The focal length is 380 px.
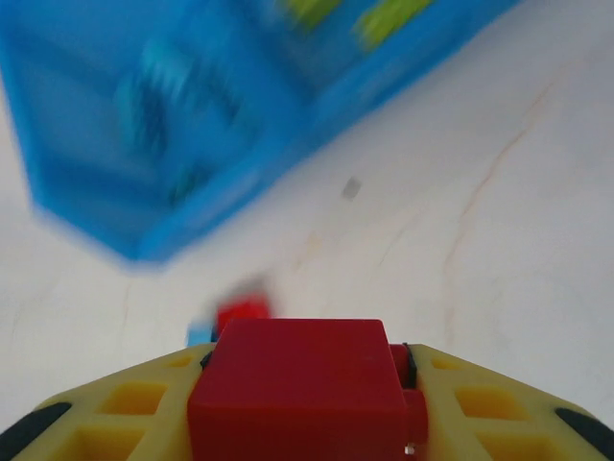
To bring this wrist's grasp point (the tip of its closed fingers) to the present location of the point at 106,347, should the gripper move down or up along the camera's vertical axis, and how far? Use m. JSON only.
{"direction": "down", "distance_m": 0.070}

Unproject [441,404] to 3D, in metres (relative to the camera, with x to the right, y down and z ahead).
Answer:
(0.023, 0.029, 0.063)

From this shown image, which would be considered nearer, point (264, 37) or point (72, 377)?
point (264, 37)

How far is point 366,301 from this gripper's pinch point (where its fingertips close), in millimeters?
160

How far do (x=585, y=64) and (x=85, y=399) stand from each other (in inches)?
11.17

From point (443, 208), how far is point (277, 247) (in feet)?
0.390

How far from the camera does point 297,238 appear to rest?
275mm

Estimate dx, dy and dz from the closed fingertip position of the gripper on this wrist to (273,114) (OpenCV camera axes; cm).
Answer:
(-1.9, -10.0, 12.3)

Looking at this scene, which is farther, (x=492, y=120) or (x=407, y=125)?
(x=407, y=125)

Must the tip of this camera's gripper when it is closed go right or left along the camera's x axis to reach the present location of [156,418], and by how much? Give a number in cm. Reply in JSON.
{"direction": "left", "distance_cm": 2.5}

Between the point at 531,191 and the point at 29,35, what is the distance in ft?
1.251

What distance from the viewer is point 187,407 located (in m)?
0.061

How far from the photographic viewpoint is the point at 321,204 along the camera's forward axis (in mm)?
272

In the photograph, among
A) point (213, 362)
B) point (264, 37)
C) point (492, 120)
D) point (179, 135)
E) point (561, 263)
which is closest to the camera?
point (213, 362)

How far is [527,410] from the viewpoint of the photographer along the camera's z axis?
60 mm

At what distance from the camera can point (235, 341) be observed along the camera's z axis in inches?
3.01

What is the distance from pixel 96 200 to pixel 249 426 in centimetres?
24.0

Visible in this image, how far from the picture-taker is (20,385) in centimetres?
37.1

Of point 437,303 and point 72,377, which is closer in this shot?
point 437,303

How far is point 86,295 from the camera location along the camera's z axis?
35.3cm

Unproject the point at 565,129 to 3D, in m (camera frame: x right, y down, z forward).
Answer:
(0.152, -0.059, 0.218)

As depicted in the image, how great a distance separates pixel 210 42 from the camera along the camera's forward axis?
33.4 centimetres

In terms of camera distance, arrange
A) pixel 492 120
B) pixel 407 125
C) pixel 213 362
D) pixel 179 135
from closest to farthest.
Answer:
1. pixel 213 362
2. pixel 492 120
3. pixel 407 125
4. pixel 179 135

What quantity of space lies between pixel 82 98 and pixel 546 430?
0.357 metres

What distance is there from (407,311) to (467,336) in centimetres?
3.7

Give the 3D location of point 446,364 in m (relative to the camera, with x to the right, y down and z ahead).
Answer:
(0.029, 0.028, 0.078)

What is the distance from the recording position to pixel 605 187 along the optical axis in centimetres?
20.6
